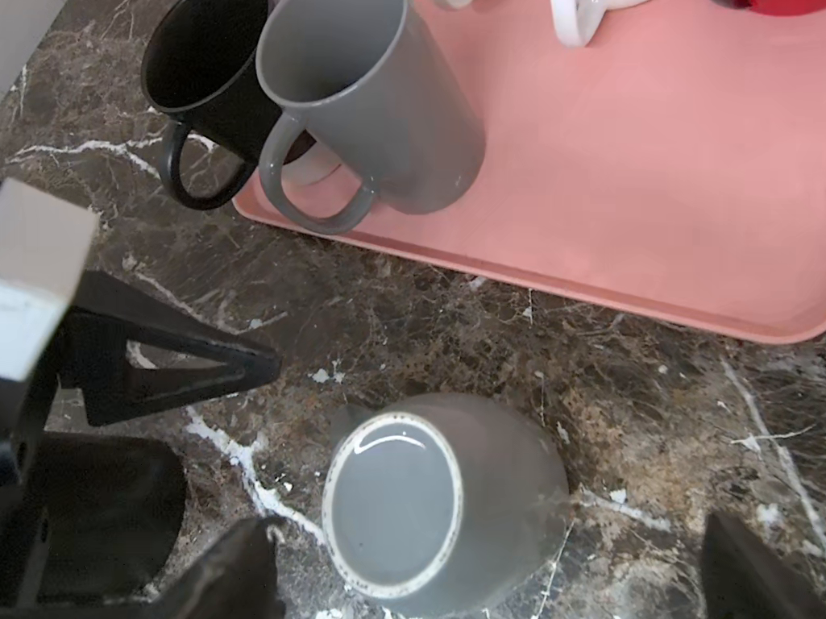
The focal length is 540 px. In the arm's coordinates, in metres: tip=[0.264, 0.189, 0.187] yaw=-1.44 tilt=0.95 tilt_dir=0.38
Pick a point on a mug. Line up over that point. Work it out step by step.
Mug: at (437, 503)
Where the gripper would land: (610, 519)
Error right in the picture ≈ -0.042 m
Error up in the picture ≈ 0.006 m
Picture right, in the arm's axes = (cos(yaw), sin(yaw)) = (cos(-1.44), sin(-1.44)) = (0.130, -0.991)
Picture up, in the arm's axes = (-sin(yaw), cos(yaw)) = (0.991, 0.130)
Move = error right × picture right + error up × picture up = -0.042 × (0.130, -0.991) + 0.006 × (0.991, 0.130) = (0.000, 0.042) m
Goal = tip + move = (0.264, 0.189) + (0.000, 0.042) = (0.264, 0.231) m
Length of the move = √(0.000² + 0.042²) = 0.042 m
Lined up before moving (within 0.02 m)? 0.042 ≥ 0.02, so no
